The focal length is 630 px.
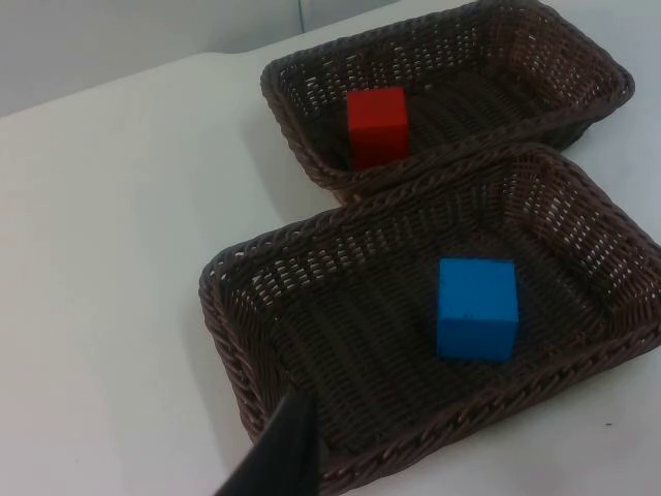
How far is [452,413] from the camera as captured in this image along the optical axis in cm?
36.2

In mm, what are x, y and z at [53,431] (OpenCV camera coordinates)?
(-193, 118, 438)

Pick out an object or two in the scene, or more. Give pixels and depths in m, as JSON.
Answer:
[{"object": "red cube", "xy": [377, 124], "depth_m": 0.525}, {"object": "blue cube", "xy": [475, 308], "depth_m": 0.406}]

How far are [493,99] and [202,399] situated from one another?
0.39m

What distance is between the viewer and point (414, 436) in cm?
35.3

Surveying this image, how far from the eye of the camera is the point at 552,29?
0.60m

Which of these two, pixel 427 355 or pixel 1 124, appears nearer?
pixel 427 355

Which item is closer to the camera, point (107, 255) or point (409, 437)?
point (409, 437)

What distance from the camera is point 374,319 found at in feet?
1.53

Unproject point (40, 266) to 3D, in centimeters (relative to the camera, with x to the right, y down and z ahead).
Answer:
(-24.7, 0.5, 53.8)

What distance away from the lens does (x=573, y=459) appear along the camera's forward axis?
40.1 centimetres

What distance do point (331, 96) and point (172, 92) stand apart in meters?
0.19

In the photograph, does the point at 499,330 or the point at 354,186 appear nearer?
the point at 499,330

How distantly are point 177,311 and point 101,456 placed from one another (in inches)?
4.73

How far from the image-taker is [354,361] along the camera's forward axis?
1.459ft

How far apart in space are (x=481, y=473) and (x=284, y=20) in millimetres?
574

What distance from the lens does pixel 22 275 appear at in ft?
1.75

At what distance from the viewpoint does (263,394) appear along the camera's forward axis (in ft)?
1.26
